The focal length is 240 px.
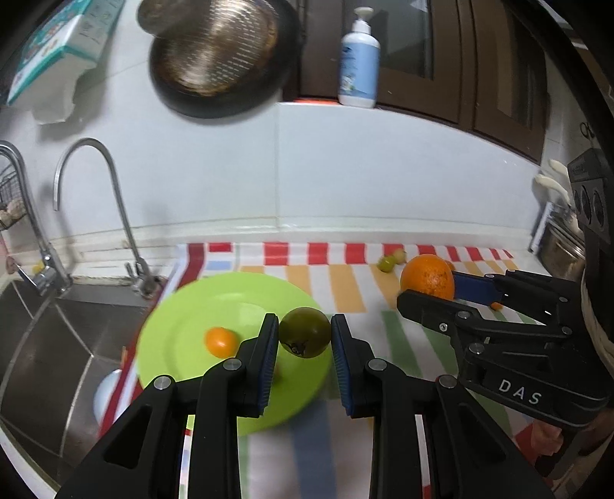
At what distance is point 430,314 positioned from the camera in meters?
0.124

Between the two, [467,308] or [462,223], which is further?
[462,223]

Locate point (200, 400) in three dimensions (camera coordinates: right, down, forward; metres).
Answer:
(-0.031, 0.042, 0.057)

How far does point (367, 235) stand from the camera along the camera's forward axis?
40.6 cm

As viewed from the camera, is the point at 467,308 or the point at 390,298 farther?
the point at 390,298

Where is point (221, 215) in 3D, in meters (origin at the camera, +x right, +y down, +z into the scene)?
(-0.140, -0.077, 0.377)

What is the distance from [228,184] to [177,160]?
9.6 centimetres

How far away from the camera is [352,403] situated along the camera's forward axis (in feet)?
0.217

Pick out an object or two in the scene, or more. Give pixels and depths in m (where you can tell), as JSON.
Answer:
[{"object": "dark green fruit", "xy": [304, 338], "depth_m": 0.113}, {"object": "steel sink", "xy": [46, 345]}, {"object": "tap", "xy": [117, 190], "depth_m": 0.233}]

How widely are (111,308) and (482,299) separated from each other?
488 mm

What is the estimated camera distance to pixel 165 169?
0.317m

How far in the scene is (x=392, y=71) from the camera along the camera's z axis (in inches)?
12.13

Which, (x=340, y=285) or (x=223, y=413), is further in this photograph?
(x=340, y=285)

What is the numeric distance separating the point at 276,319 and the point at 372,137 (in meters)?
0.325

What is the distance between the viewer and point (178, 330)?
0.820 ft

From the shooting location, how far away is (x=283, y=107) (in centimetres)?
28.8

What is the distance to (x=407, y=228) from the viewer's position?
0.411 meters

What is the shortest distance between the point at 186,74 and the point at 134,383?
1.255ft
